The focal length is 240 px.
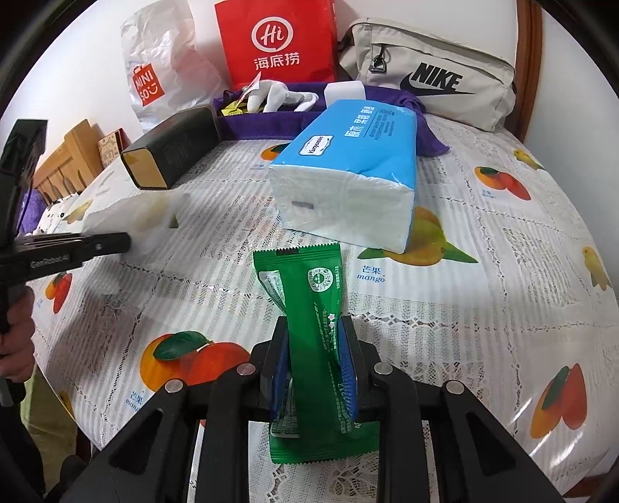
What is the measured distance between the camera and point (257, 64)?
358 millimetres

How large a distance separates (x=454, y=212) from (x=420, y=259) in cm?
6.9

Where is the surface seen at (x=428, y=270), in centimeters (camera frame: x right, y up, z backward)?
(7.5, -0.5, -14.4)

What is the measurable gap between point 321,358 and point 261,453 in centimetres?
6.0

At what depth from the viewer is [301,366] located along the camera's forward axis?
104 millimetres

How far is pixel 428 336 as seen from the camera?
11.8 cm

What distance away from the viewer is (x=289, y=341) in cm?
11.0

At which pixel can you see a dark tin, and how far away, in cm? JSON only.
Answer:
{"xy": [170, 150], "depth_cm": 21.4}

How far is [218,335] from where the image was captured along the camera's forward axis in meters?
0.127

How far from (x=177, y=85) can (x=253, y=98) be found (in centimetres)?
23.5

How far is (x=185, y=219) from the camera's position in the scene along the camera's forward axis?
0.641 feet

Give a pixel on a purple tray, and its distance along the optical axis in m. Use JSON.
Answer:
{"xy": [263, 124], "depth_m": 0.265}

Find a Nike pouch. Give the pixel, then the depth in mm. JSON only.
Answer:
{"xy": [430, 73], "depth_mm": 281}

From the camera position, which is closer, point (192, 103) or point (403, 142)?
point (403, 142)

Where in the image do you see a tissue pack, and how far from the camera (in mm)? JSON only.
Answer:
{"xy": [347, 170], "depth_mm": 121}

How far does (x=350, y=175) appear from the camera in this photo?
121 millimetres

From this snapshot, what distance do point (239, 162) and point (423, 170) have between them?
203mm

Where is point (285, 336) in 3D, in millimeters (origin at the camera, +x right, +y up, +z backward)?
(-13, -31, -99)

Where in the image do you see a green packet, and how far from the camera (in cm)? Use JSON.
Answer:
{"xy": [309, 310], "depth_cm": 12.4}

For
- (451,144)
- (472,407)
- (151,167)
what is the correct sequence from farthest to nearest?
(451,144) > (151,167) > (472,407)

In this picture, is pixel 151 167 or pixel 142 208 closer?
pixel 142 208

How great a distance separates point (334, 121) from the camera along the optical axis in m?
0.163

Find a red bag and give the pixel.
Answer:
(276, 43)
